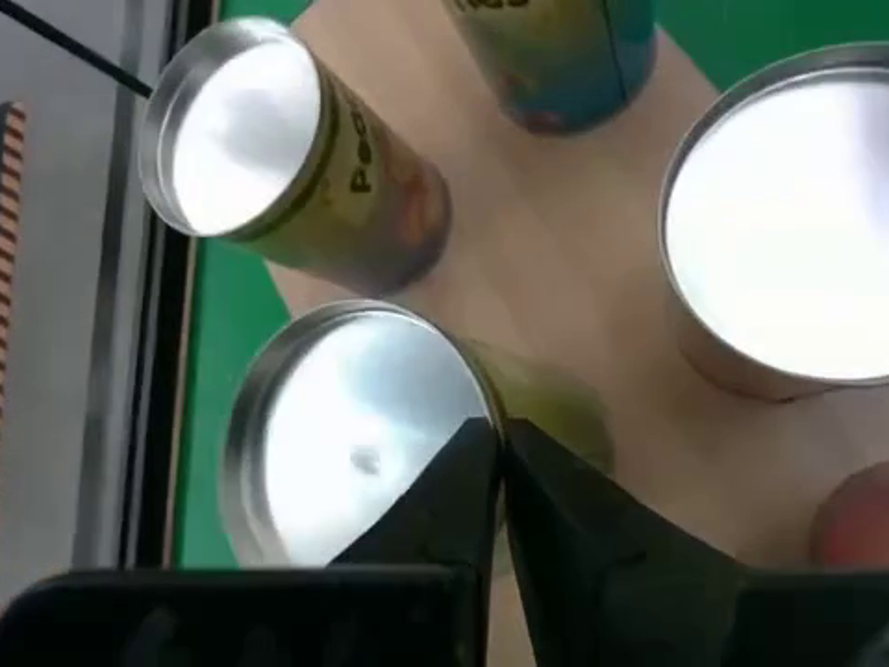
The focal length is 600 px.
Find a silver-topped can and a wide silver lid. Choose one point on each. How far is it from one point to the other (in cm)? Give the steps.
Silver-topped can: at (280, 173), depth ≈ 16.6 cm
Wide silver lid: at (849, 193), depth ≈ 11.4 cm
Offset in the image plane ≈ 12.4 cm
Depth offset = 16.6 − 11.4 = 5.2 cm
Straight-line distance = √(offset in the image plane² + depth offset²) = √(12.4² + 5.2²) = 13.4 cm
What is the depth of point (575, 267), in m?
0.231
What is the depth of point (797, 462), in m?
0.195
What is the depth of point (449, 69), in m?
0.262
